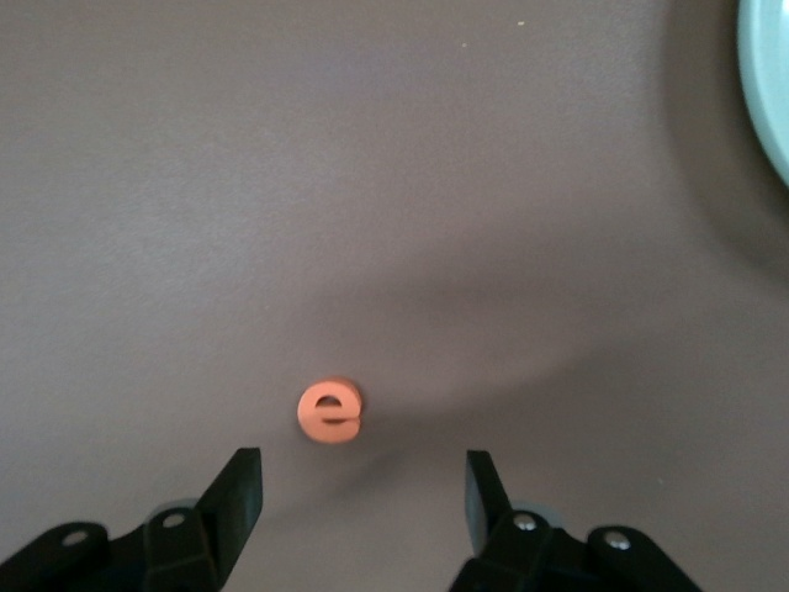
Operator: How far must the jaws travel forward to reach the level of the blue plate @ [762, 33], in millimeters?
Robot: 11 mm
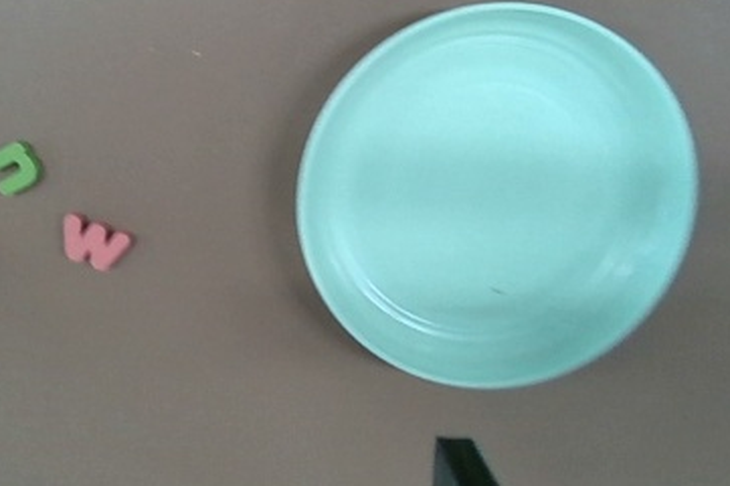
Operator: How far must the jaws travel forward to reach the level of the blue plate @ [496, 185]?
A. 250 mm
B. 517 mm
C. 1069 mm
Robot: A.
